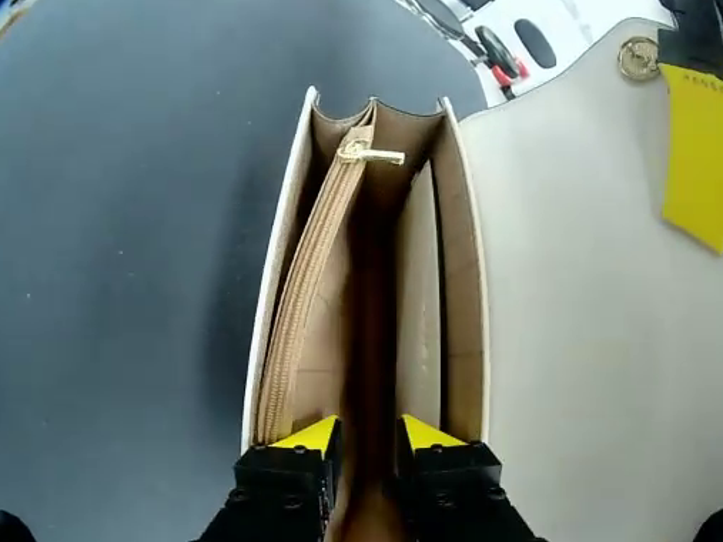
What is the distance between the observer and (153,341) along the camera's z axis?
139mm

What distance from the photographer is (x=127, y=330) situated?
0.429 ft

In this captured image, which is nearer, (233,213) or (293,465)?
(293,465)

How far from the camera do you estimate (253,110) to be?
197 millimetres

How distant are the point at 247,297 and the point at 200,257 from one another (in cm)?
3.9

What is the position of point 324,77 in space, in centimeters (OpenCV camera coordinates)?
(-3.5, -18.5, 24.3)

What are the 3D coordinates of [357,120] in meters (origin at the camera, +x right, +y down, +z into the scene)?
(-0.002, -0.071, 0.130)

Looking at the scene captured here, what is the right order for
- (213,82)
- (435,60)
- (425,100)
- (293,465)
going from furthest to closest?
(435,60)
(425,100)
(213,82)
(293,465)

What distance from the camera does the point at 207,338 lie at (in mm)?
160

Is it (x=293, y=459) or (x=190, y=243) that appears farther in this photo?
(x=190, y=243)

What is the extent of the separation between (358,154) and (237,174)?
4.18 inches

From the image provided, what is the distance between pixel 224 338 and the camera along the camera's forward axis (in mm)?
167

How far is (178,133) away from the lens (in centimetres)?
16.1

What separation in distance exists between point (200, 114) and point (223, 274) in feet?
0.39

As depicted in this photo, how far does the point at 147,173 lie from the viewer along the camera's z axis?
0.15m

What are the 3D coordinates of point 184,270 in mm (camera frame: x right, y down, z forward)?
(-105, -3, 158)

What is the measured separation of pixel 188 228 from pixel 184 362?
80mm

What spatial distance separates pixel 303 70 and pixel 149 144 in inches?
6.01

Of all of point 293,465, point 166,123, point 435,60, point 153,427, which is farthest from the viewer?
point 435,60

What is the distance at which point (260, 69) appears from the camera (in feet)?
0.67

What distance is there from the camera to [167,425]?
0.13 meters

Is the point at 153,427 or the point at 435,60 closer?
the point at 153,427

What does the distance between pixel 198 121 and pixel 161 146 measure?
0.106ft
